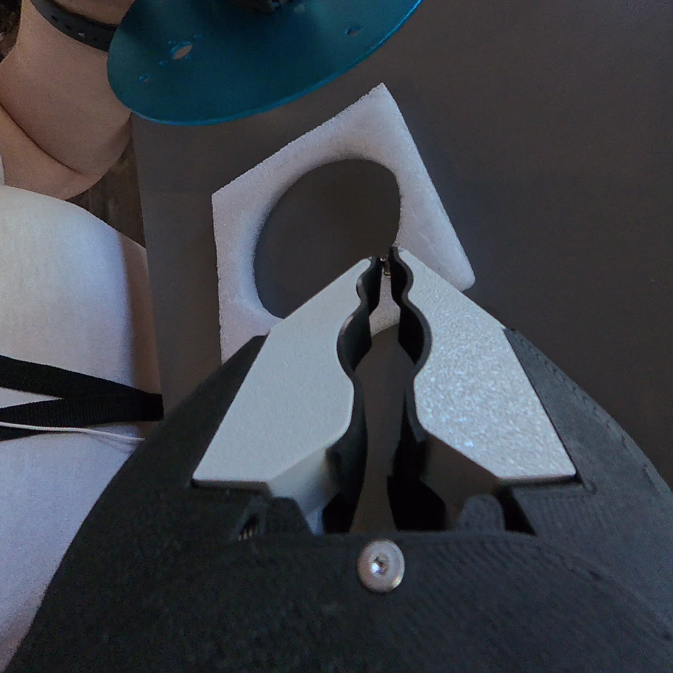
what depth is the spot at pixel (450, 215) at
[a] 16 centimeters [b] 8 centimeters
[a]

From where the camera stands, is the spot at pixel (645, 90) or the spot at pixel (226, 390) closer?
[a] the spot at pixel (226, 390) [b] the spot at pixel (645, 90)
[a]

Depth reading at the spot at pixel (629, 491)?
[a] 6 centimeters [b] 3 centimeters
[a]

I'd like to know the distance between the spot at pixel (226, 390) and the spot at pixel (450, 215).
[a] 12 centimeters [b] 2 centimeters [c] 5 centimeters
[a]

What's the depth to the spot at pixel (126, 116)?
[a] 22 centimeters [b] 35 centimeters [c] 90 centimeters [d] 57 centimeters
[b]

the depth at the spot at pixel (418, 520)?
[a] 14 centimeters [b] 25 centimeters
[a]

